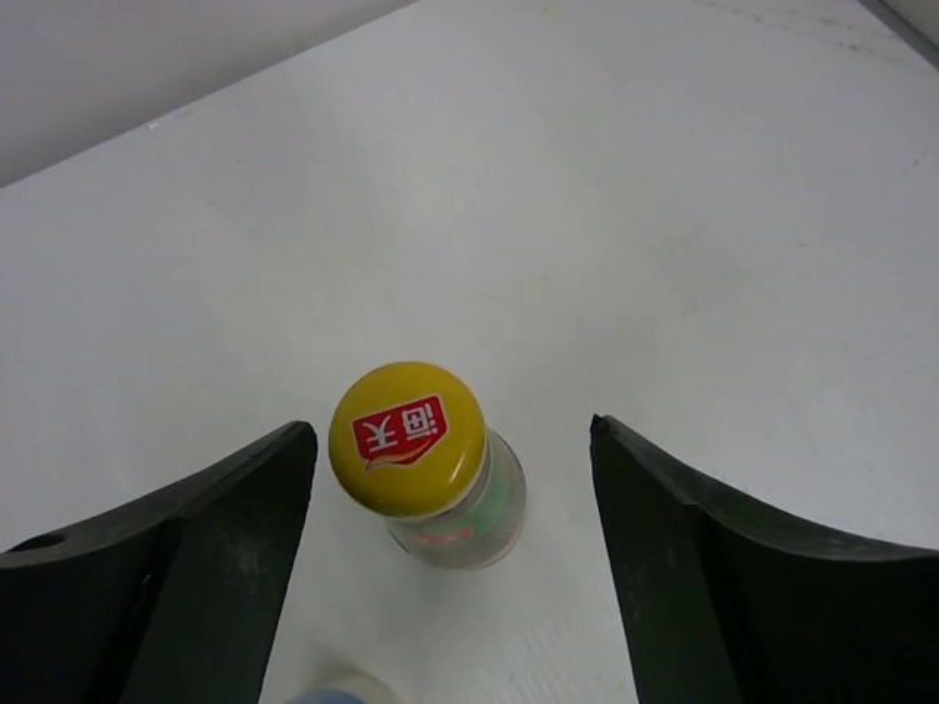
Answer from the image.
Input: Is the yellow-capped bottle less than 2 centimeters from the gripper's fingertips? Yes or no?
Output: No.
